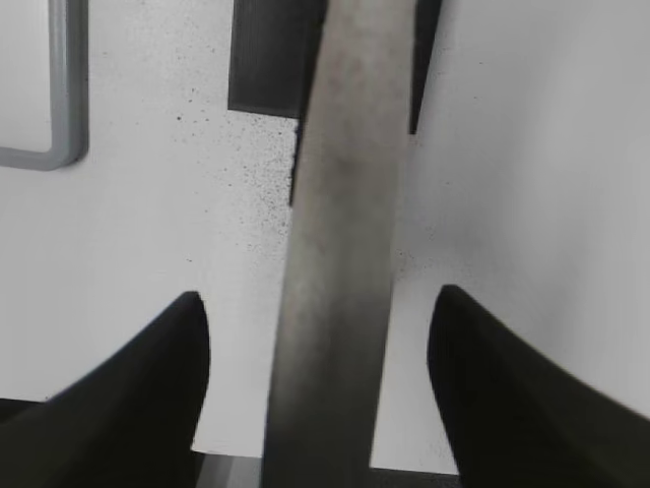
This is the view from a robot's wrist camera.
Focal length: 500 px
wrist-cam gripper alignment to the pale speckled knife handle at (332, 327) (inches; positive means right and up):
0.0, 1.1
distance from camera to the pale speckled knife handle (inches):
3.0
